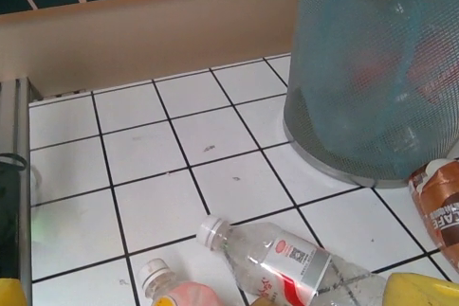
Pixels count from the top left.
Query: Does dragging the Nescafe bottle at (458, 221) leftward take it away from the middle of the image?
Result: no
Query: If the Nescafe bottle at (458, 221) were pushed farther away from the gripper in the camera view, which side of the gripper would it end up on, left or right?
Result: right
